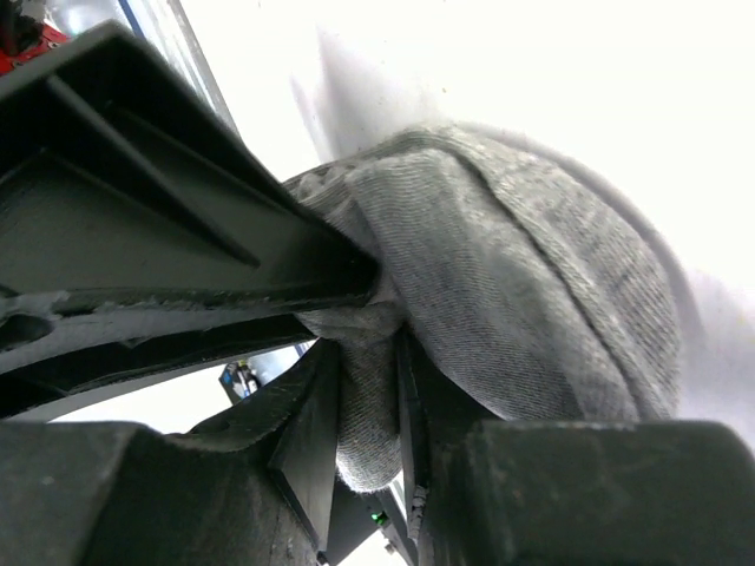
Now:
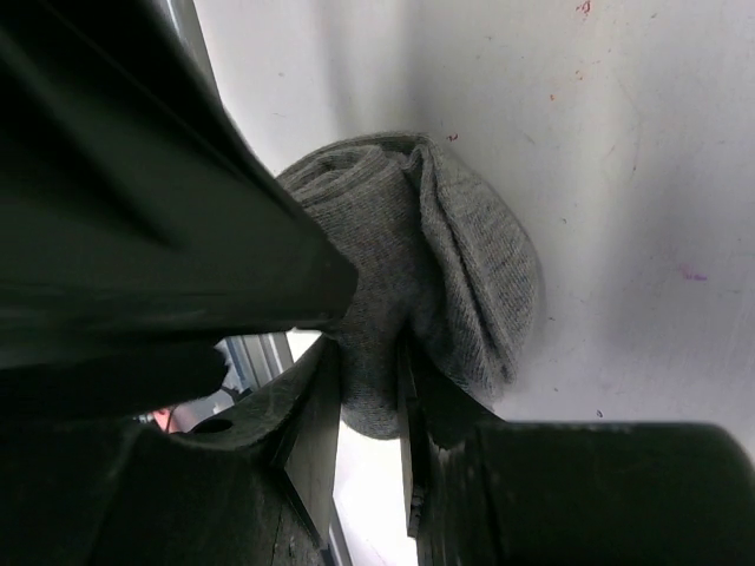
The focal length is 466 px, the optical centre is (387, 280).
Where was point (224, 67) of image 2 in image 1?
[233, 107]
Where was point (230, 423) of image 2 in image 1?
on the gripper
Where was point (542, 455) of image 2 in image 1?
on the gripper
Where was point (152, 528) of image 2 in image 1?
on the gripper
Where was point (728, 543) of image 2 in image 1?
on the gripper
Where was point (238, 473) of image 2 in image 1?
on the gripper
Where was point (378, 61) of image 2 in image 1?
[316, 83]
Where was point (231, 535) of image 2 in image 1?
on the gripper
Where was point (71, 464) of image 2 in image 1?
on the gripper
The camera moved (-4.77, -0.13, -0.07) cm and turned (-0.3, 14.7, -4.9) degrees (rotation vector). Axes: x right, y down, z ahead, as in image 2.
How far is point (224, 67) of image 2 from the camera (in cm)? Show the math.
Match in image 1: (233, 107)
Lens distortion: small
Corrected for the turn = (233, 107) rotated by (0.3, -14.7, 4.9) degrees = (103, 62)
Disparity in x = 103 - 224 = -121 px
Pixels from centre = 103 - 387 = -284 px
Depth = (focal length * move right - pixels from centre * move ahead) / disparity = (466 * (-4.77) - (-284) * (-0.07)) / (-121) = (-2222.82 - 19.88) / (-121) = -2242.7 / (-121) = 18.5 cm
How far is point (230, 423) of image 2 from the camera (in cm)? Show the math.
Match in image 1: it moves with the camera, so can't triangulate
Depth by eye ≈ 7.5 cm
